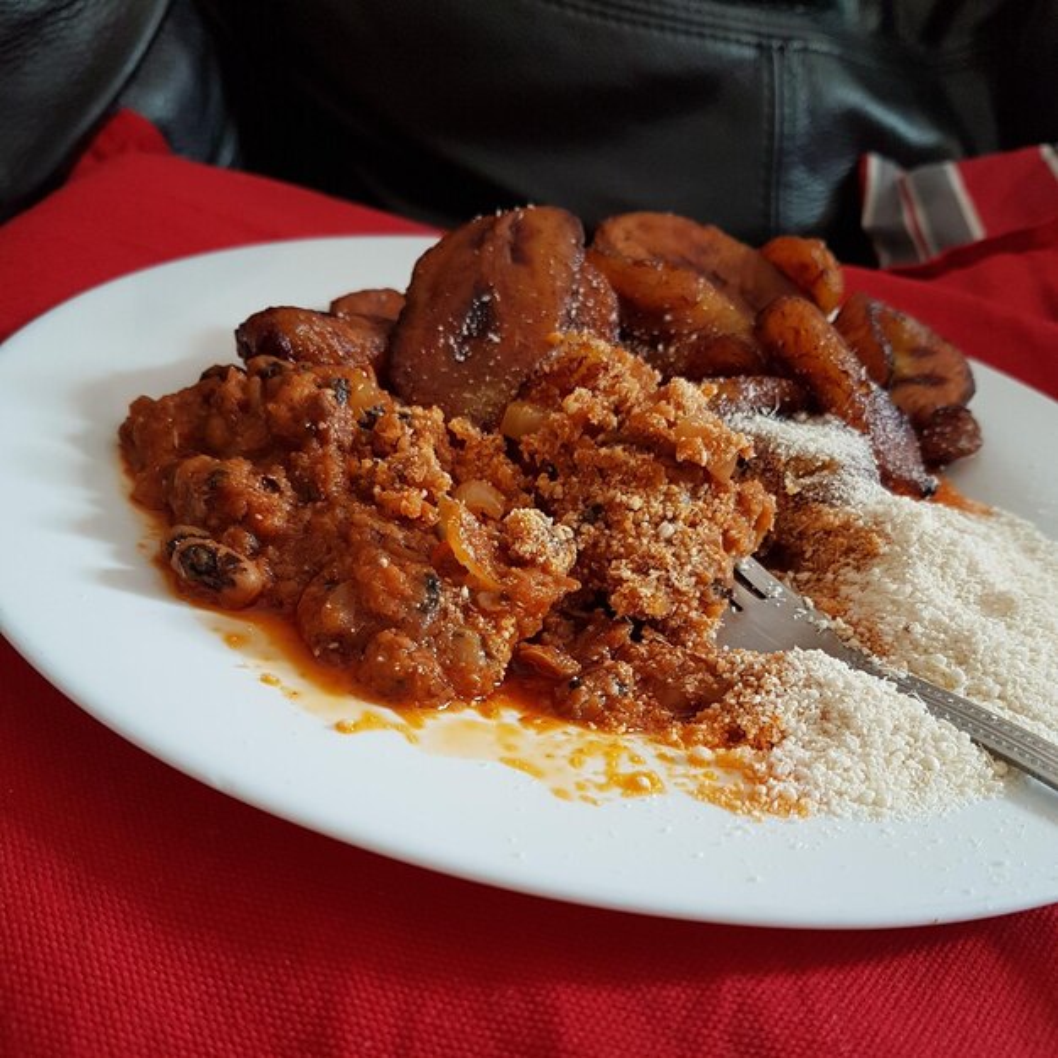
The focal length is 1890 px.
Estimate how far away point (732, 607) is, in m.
0.376
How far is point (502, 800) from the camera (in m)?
0.318
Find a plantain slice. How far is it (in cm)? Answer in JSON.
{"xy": [485, 310], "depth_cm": 40.7}
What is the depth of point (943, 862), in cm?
31.6
